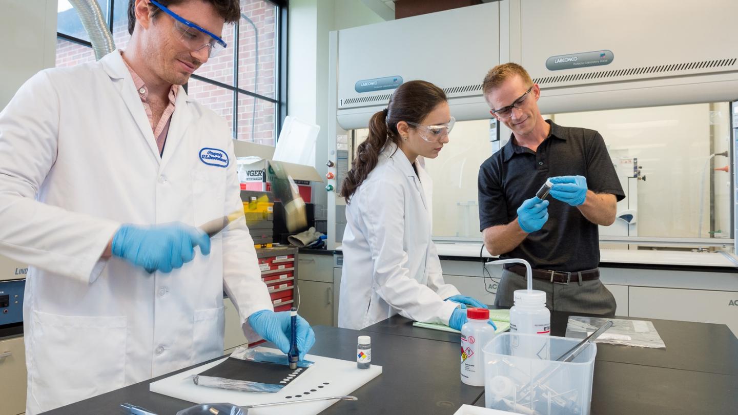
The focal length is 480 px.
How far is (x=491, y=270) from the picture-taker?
2.85 m

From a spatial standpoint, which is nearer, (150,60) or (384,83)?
(150,60)

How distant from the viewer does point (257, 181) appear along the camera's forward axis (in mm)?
3312

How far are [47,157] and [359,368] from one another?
0.79m

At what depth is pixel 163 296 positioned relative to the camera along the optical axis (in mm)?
1087

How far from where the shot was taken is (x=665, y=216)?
300 cm

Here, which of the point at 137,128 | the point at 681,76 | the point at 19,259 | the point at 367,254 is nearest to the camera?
the point at 19,259

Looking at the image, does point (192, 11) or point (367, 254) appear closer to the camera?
point (192, 11)

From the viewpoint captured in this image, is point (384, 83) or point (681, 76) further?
point (384, 83)

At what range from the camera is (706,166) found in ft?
9.50

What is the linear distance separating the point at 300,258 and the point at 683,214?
259cm

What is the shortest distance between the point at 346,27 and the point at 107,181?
4.03 meters

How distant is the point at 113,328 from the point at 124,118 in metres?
0.49

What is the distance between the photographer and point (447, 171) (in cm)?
364

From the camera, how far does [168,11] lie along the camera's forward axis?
108 centimetres

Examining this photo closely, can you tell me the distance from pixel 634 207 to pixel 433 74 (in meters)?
1.56

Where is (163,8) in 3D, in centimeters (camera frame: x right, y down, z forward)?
(-46, -45, 107)

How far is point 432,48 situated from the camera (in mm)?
3242

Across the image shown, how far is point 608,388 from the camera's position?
896mm

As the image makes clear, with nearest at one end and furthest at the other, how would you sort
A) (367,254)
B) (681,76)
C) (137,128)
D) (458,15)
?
(137,128), (367,254), (681,76), (458,15)

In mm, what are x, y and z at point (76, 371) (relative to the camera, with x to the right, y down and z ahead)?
(-613, 344, 996)

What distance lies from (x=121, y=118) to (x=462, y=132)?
279 centimetres

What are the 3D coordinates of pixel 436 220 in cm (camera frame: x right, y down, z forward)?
(51, 10, 363)
